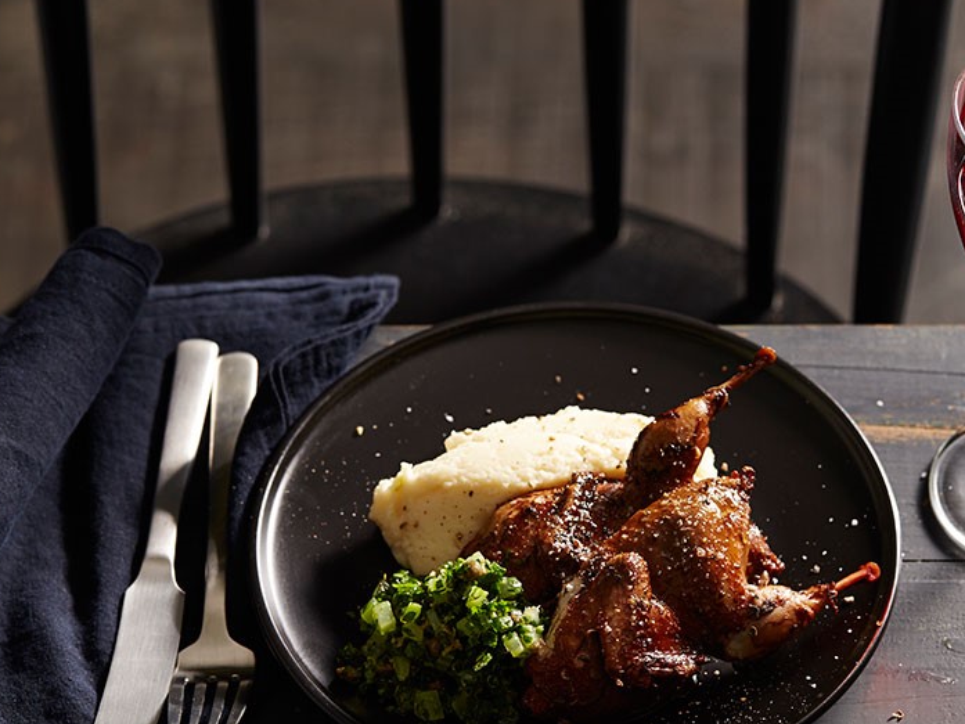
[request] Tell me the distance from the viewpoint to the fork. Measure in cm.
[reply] 105.0
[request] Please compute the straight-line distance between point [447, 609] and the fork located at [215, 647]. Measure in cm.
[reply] 10.6
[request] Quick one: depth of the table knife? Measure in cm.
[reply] 107.3
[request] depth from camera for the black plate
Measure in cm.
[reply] 114.7
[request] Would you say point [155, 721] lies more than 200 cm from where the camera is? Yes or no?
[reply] No
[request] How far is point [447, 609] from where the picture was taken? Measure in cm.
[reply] 101.1
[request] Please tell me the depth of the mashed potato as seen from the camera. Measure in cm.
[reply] 107.9
